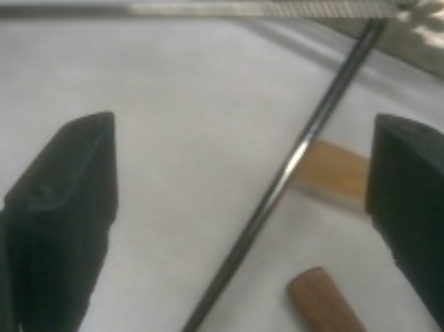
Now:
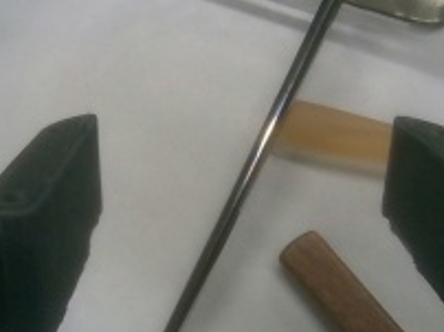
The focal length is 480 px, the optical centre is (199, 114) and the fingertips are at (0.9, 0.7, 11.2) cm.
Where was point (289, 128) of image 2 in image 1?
[308, 165]
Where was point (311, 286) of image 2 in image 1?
[313, 320]
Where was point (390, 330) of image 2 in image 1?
out of view
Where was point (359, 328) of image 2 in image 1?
out of view
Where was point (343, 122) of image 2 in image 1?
[360, 165]
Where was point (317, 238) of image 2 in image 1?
[323, 274]
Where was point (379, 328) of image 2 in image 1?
out of view
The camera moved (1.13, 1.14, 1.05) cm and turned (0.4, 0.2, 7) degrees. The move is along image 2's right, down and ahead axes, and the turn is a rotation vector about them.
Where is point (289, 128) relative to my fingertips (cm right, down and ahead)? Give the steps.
Match in image 1: (308, 165)
Lens distortion: small
With the camera's turn undone = (308, 165) rotated by (-0.4, -0.2, -7) degrees = (312, 155)
Parallax in y = 155 - 128 = 27 px
Pixels from centre = 155 - 114 = 41 px
Depth = (focal length * move down - pixels from centre * move ahead) / parallax = (480 * 1.14 - 41 * 1.05) / 27 = (547.2 - 43.05) / 27 = 504.15 / 27 = 18.7 cm
Right of the camera = (x - centre x) * depth / focal length = (289 - 199) * 18.7 / 480 = 3.5 cm
Down from the camera = (y - centre y) * depth / focal length = (128 - 114) * 18.7 / 480 = 0.5 cm
From the fingertips = (right, down, depth) - fingertips = (3.5, 0.5, 18.7) - (0.9, 0.7, 11.2) = (2.6, -0.2, 7.5) cm
Between the fingers? no
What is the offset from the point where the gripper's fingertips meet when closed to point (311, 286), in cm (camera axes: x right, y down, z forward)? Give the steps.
Match in image 1: (313, 320)
Lens distortion: small
With the camera's turn undone = (313, 320) rotated by (-0.4, -0.2, -7) degrees = (336, 308)
Parallax in x = 336 - 311 = 25 px
Pixels from centre = 336 - 199 = 137 px
Depth = (focal length * move right - pixels from centre * move ahead) / parallax = (480 * 1.13 - 137 * 1.05) / 25 = (542.4 - 143.85) / 25 = 398.55 / 25 = 15.9 cm
Right of the camera = (x - centre x) * depth / focal length = (311 - 199) * 15.9 / 480 = 3.7 cm
Down from the camera = (y - centre y) * depth / focal length = (286 - 114) * 15.9 / 480 = 5.7 cm
From the fingertips = (right, down, depth) - fingertips = (3.7, 5.7, 15.9) - (0.9, 0.7, 11.2) = (2.8, 5.0, 4.7) cm
Between the fingers? no
